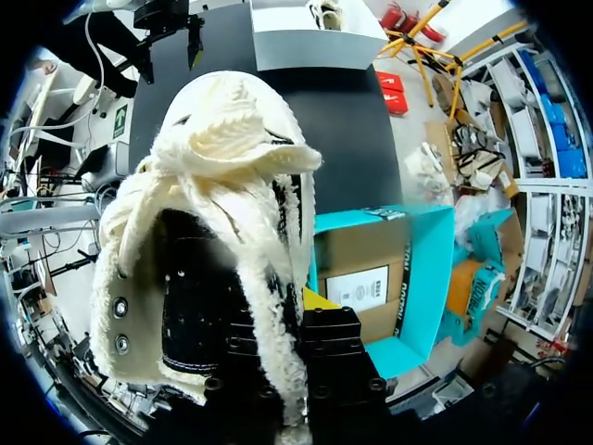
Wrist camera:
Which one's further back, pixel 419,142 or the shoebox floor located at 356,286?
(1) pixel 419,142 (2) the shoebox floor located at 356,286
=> 1
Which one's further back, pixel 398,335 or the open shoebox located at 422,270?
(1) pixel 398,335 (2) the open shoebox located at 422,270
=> 1
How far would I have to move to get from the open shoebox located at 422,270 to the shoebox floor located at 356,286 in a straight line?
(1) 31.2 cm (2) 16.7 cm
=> 2
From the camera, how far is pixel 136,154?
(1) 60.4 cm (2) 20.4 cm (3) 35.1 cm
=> 3
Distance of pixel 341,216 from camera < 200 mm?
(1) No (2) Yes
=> 1
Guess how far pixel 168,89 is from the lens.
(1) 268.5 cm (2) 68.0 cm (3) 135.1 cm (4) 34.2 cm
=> 4
